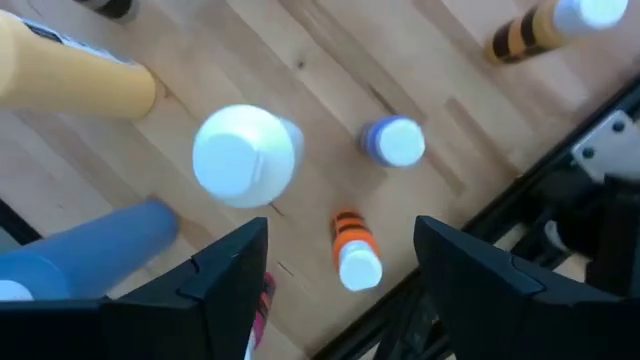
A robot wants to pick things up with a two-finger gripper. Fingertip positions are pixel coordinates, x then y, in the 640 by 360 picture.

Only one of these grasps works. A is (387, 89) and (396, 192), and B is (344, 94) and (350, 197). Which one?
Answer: A

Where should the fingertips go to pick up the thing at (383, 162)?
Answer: [[382, 179], [399, 104]]

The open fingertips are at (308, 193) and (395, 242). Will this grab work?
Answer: No

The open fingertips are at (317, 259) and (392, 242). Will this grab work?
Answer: Yes

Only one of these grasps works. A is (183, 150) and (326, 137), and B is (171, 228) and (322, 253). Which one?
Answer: A

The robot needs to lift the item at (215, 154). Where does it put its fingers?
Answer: [[228, 85], [280, 219]]

